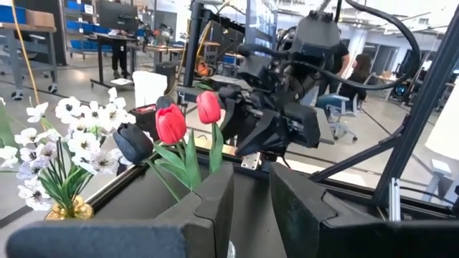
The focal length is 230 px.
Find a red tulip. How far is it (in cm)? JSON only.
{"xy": [209, 112], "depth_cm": 33.4}
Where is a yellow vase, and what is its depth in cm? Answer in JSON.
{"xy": [83, 211], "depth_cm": 41.9}
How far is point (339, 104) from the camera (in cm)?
354.6
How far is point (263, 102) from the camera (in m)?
0.351
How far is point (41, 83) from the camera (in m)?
3.905
